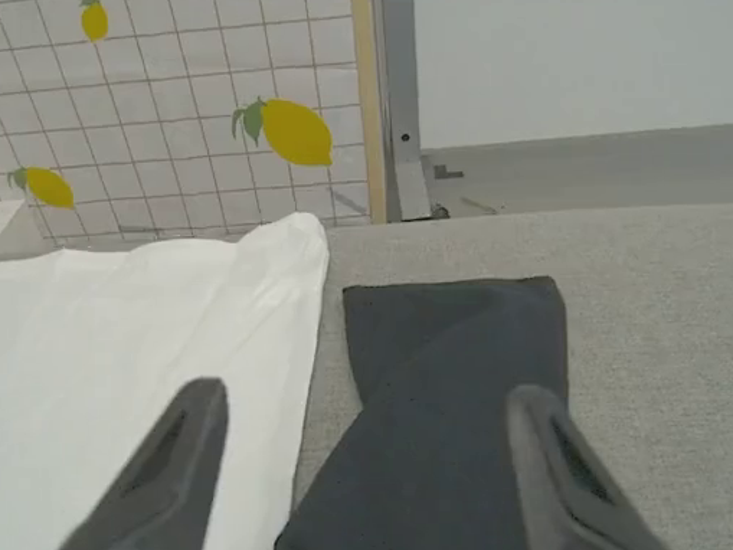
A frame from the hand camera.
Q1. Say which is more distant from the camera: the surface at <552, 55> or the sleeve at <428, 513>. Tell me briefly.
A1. The surface at <552, 55> is farther.

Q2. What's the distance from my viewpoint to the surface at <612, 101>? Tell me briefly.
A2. Looks like 1050 millimeters.

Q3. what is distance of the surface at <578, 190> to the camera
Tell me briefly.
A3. 1108 millimeters.

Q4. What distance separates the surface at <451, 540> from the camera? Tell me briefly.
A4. Looks like 220 millimeters.

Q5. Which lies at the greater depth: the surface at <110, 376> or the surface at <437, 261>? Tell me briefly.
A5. The surface at <437, 261> sits farther back.

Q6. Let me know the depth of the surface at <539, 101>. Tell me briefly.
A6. 1049 millimeters or so.

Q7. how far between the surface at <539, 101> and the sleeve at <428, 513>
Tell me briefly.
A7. Estimated: 912 millimeters.

